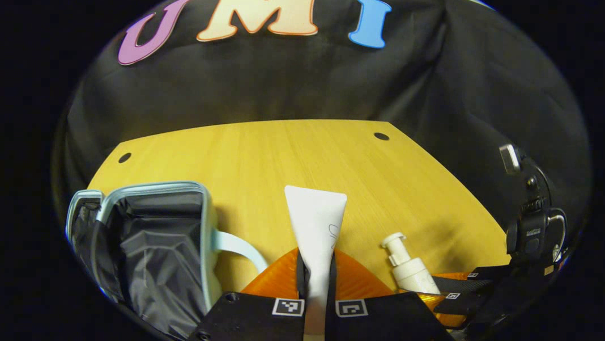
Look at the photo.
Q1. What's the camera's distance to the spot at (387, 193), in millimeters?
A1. It's about 333 millimeters away.

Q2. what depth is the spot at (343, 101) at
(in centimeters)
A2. Roughly 60.4 centimeters.

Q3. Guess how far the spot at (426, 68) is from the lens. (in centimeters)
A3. I'd say 52.8 centimeters.

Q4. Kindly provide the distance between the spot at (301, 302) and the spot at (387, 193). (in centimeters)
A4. My estimate is 32.3 centimeters.

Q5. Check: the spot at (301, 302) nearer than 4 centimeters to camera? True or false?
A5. false

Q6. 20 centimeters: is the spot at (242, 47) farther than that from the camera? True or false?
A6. true

